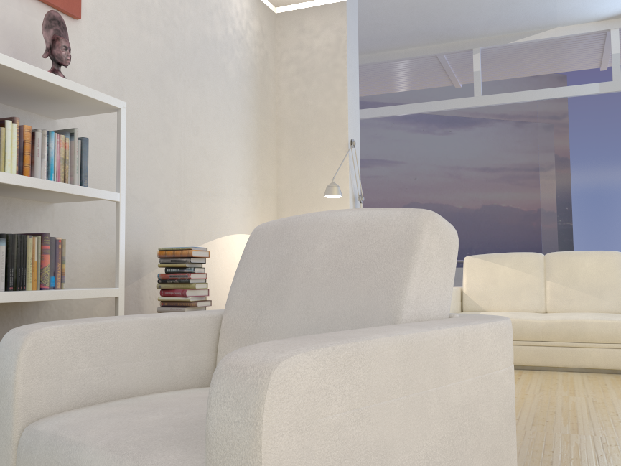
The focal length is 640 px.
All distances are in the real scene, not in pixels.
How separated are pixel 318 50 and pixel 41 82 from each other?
140 inches

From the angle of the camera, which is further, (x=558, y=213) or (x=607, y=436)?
(x=558, y=213)

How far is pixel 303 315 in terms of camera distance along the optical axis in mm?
1600

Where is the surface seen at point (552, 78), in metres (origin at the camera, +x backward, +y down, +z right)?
(-14.84, -3.58, 5.61)

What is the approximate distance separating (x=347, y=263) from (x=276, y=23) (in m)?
4.95

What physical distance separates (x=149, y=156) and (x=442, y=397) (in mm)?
3253

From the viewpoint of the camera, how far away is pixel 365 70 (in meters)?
8.80

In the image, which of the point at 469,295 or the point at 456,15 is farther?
the point at 456,15

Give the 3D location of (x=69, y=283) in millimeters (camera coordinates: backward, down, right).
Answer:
(-3399, 270, -1296)

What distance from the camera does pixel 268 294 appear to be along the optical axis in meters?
1.71

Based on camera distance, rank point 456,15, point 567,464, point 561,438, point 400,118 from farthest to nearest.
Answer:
point 400,118 → point 456,15 → point 561,438 → point 567,464

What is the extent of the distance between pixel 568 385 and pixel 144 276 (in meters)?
2.71

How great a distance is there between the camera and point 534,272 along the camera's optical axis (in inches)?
202

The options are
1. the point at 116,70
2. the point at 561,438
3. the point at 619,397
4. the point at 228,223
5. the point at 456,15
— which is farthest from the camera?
the point at 456,15

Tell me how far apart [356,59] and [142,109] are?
2628mm

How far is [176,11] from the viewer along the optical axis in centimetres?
447

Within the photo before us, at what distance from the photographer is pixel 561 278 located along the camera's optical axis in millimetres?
5032

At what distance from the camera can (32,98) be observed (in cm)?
293

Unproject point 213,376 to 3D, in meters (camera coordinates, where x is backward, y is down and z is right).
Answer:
(-0.98, 0.22, -0.15)

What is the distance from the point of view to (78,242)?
3475 millimetres

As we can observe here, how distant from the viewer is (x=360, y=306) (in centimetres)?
150

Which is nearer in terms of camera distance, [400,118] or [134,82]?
[134,82]

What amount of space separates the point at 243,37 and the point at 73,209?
8.50ft
